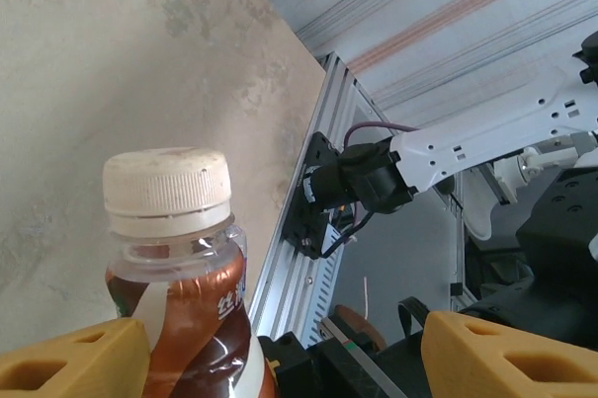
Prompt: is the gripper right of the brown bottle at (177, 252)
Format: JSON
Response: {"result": true}

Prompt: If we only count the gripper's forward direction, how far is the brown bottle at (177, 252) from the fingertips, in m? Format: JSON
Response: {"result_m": 0.006}

